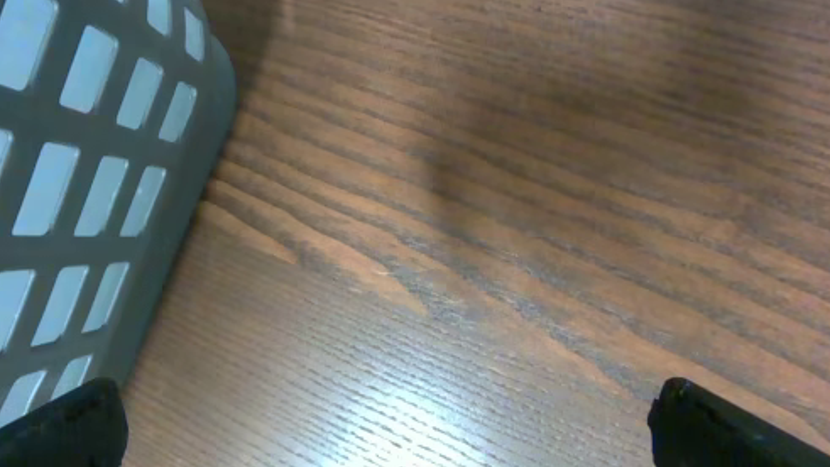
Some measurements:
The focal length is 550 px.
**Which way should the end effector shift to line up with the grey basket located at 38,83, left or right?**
left

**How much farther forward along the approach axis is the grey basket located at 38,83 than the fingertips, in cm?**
5.3cm

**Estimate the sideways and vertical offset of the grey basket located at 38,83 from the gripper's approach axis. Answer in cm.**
7.7cm to the left, then 4.5cm up

